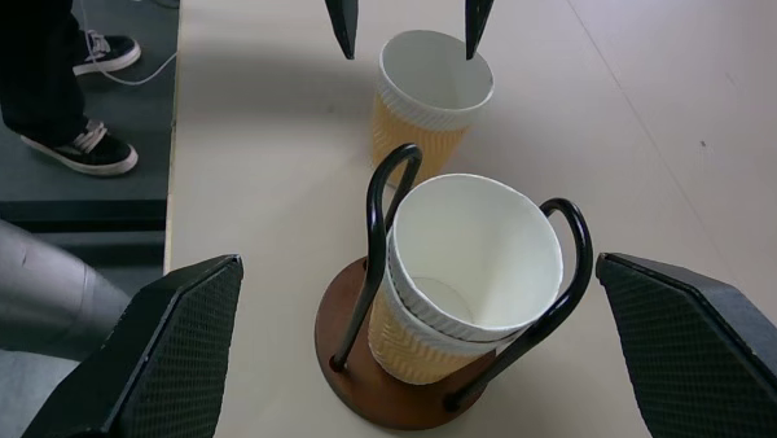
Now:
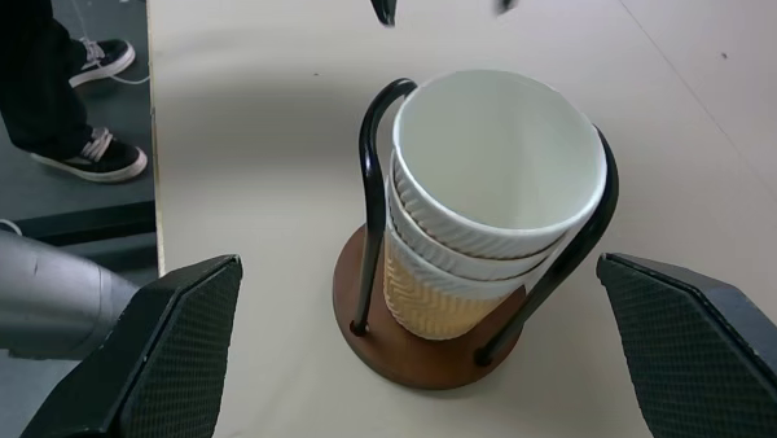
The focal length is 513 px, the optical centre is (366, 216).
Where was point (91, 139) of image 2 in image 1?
[85, 130]
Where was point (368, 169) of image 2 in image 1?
[373, 223]
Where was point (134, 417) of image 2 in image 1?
on the gripper
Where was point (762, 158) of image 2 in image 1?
[723, 247]
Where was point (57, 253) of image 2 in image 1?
[44, 245]
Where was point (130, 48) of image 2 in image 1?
[136, 47]
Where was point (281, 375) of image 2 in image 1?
[261, 399]
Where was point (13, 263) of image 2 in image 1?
[3, 253]
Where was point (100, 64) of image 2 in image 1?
[104, 57]
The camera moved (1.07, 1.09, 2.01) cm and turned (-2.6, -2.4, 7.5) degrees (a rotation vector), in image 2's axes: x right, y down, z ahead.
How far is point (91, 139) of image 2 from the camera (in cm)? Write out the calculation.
Match in image 1: (85, 130)
Lens distortion: small
Without the rotation = (85, 130) rotated by (2.6, 2.4, -7.5) degrees = (100, 144)
Disparity in x = 100 - 91 = 9 px, too small to triangulate
Depth by eye: about 117.7 cm
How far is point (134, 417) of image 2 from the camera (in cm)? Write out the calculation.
Match in image 1: it moves with the camera, so can't triangulate
Depth by eye: about 5.9 cm
